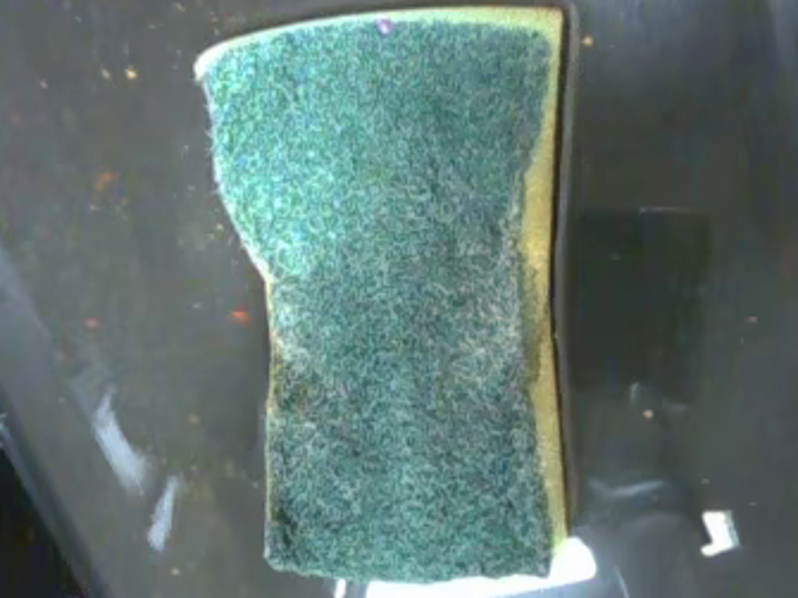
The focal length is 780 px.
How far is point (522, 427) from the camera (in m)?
0.131
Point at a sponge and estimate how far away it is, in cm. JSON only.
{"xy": [401, 296], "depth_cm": 12.4}
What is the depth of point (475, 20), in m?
0.114
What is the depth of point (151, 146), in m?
0.144
